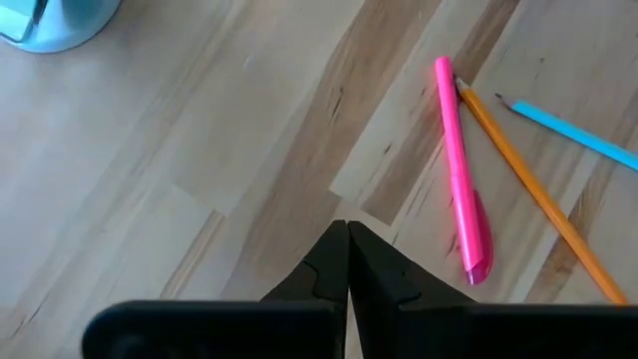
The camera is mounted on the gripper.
As seen in the photo, from the pink pen at (459, 171) the gripper is off to the left.
From the orange pencil at (539, 194), the spot where the pink pen at (459, 171) is lies, in the camera's frame, 2 in to the left, 1 in up and 0 in forward.
